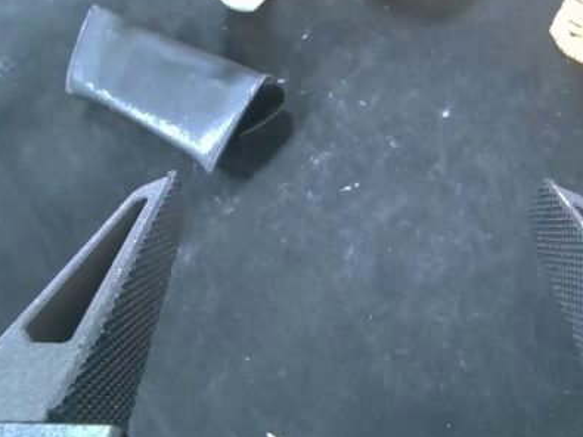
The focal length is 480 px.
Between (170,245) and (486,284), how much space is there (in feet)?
0.582

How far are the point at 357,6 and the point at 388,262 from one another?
0.630 ft

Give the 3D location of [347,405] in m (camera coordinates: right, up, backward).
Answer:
(0.029, -0.094, -0.240)

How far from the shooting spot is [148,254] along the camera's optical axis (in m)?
0.106

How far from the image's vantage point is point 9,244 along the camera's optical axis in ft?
1.178

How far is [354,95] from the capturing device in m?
0.311

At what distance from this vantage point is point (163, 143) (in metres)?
0.348

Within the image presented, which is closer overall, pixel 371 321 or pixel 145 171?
pixel 371 321

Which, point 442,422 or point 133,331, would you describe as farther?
point 442,422

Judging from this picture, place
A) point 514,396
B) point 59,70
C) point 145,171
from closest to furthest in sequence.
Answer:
point 514,396
point 145,171
point 59,70

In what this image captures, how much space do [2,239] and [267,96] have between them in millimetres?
223

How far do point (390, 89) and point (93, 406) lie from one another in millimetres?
268

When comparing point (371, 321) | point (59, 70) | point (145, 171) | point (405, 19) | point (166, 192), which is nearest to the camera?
point (166, 192)

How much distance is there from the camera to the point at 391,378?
23.8cm

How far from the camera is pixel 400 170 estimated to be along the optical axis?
0.917 feet

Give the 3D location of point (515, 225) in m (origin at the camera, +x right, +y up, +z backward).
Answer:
(0.118, -0.004, -0.245)

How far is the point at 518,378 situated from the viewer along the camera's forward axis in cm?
21.8

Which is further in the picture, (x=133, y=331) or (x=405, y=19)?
(x=405, y=19)

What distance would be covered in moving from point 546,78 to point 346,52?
129 mm

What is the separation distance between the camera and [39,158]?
0.384 metres

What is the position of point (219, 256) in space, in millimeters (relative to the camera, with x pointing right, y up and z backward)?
(-44, -23, -298)

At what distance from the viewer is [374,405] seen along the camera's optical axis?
236 mm

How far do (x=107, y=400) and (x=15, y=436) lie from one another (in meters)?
0.019
